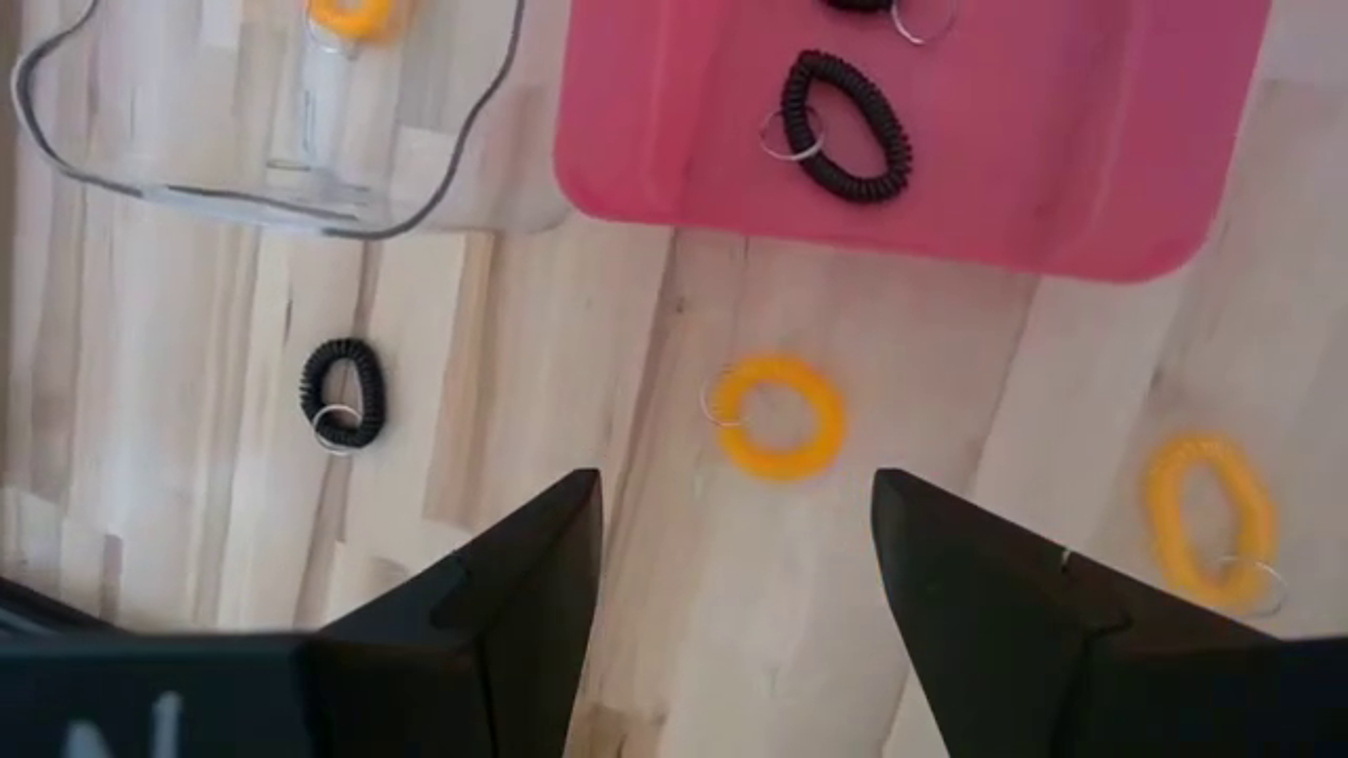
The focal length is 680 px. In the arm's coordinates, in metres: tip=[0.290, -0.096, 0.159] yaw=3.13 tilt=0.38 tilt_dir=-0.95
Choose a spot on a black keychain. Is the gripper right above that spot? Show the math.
Black keychain: at (342, 390)
Going straight down, the gripper lands at: (804, 413)
Error right in the picture ≈ -0.223 m
Error up in the picture ≈ 0.006 m
Picture right, in the arm's axes = (cos(yaw), sin(yaw)) = (cos(3.13), sin(3.13)) = (-1.000, 0.012)
Picture up, in the arm's axes = (-sin(yaw), cos(yaw)) = (-0.012, -1.000)
Move = error right × picture right + error up × picture up = -0.223 × (-1.000, 0.012) + 0.006 × (-0.012, -1.000) = (0.223, -0.009) m
Goal = tip + move = (0.290, -0.096) + (0.223, -0.009) = (0.513, -0.105) m
Distance to move = √(0.223² + (-0.009)²) = 0.223 m
Lined up (within 0.02 m)? 0.223 ≥ 0.02, so no
